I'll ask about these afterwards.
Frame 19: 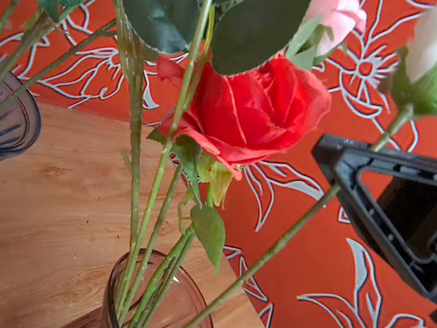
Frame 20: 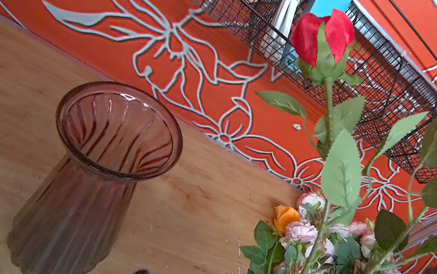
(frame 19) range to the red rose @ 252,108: 5.7 inches
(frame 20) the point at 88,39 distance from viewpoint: 22.6 inches
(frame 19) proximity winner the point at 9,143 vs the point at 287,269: The point at 9,143
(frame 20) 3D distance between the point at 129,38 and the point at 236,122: 10.3 inches
